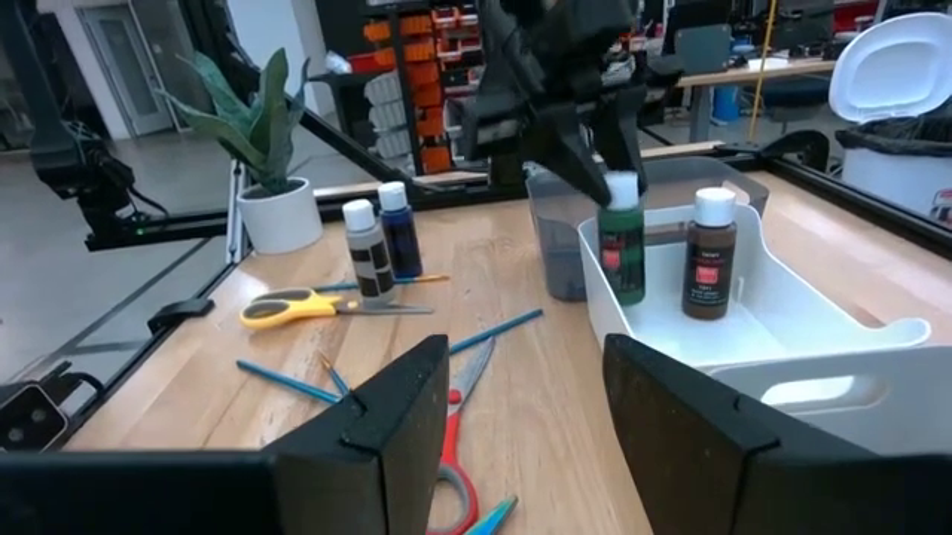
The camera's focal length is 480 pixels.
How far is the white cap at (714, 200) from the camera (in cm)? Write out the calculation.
Physical size ≈ 2.8 cm
Endpoints: (714, 187), (714, 226)
Size in the image = 226 - 187 = 39 px
Depth = focal length × physical size / size in the image = 480 × 2.8 / 39 = 34.5 cm
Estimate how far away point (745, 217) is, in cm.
37.0
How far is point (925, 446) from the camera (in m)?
0.234
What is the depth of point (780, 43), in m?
2.504
